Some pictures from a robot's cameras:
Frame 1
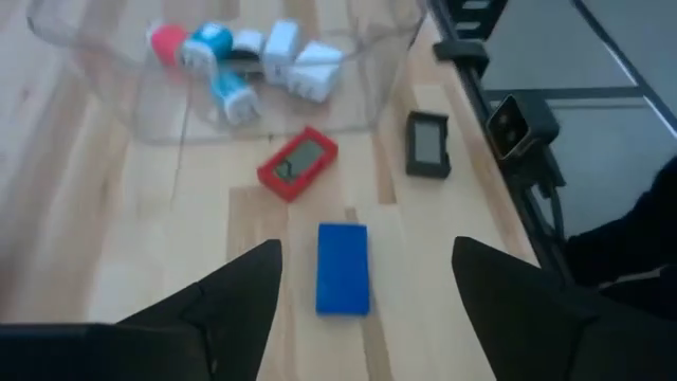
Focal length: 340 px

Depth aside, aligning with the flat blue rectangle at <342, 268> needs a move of 0.9cm left and 7.5cm down.
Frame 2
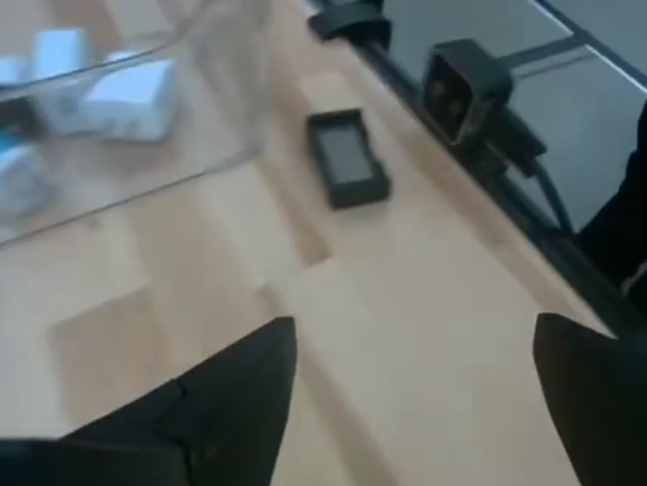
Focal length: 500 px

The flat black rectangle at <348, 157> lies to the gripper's left.
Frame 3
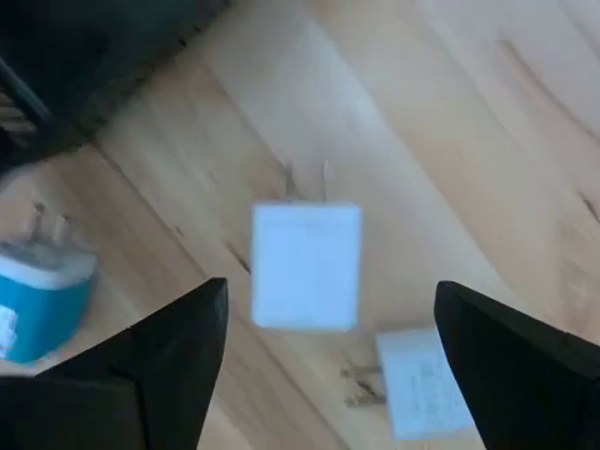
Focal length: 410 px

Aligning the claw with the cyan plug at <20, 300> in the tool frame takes 10.6cm left and 1.7cm down.
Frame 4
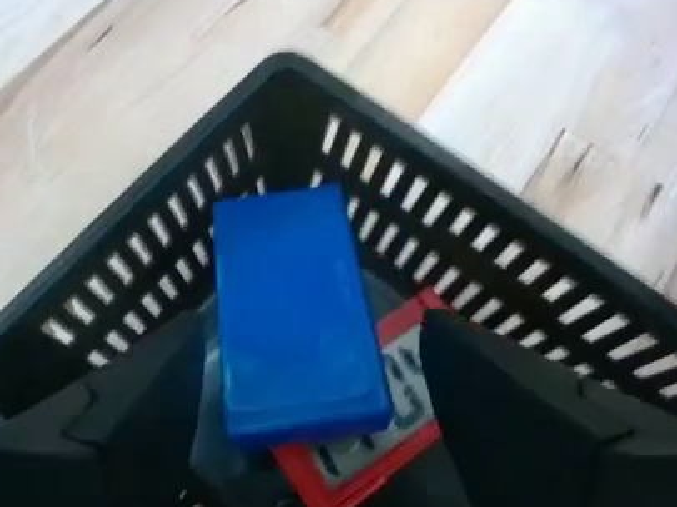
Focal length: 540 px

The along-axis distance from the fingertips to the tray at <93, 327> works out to 2.3cm.
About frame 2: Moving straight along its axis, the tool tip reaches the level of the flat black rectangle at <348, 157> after 20.7cm.
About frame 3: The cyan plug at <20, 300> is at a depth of 14.0cm.
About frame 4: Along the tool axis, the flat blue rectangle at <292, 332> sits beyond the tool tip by 1.2cm.
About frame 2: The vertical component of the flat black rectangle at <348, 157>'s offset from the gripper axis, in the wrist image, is 0.6cm up.
